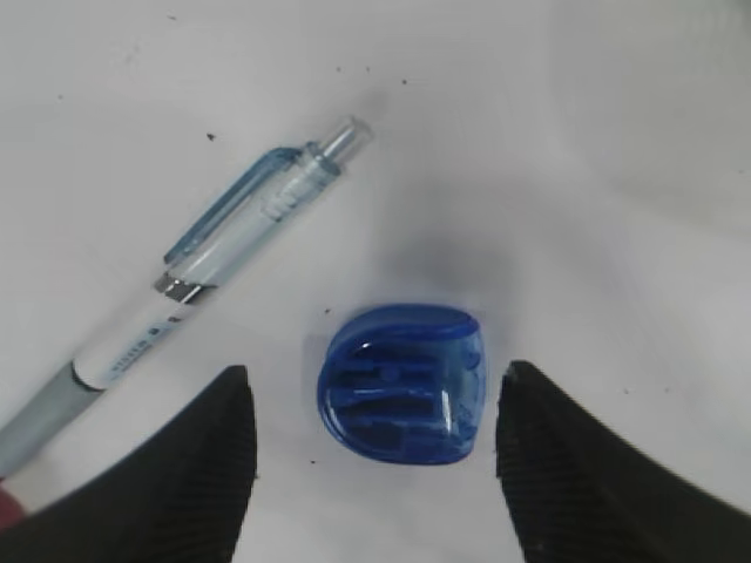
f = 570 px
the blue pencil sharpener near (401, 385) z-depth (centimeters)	14
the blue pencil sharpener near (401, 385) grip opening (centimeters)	4
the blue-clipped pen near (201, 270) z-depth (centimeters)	14
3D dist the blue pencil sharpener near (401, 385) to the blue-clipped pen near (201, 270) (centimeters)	6
